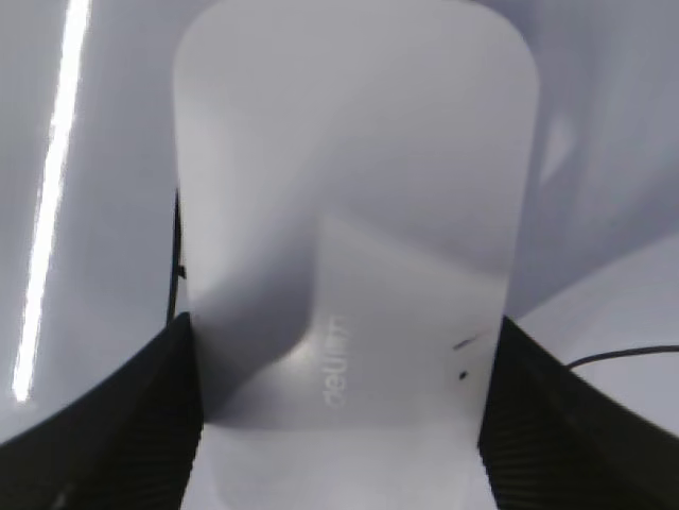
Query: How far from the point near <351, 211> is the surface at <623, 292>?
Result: Approx. 69 mm
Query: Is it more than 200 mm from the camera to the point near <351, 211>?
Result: No
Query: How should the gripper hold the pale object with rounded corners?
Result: Gently, by its two opposite sides
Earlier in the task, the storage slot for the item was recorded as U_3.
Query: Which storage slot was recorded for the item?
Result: U_3
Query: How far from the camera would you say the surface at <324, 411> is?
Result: Approx. 105 mm
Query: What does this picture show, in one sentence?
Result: A smooth, pale object with rounded corners and faint lettering sits between two dark gripper fingers, over a pale surface with a bright streak of light at the left.
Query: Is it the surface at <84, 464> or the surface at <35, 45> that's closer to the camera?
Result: The surface at <84, 464>
